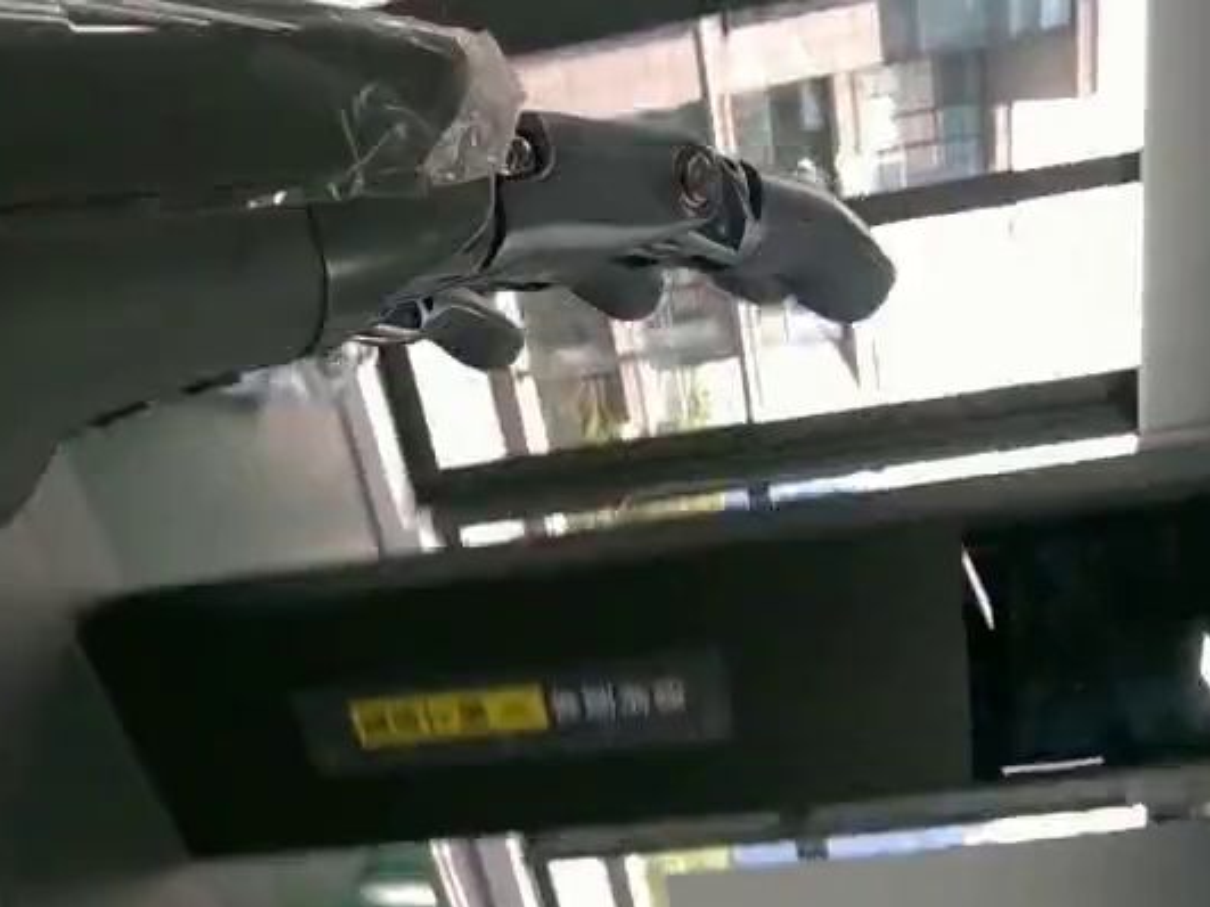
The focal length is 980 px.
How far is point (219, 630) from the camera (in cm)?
46.2
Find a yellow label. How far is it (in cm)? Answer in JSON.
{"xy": [450, 716], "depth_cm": 46.8}
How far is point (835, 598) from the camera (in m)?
0.42
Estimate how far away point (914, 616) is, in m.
0.42
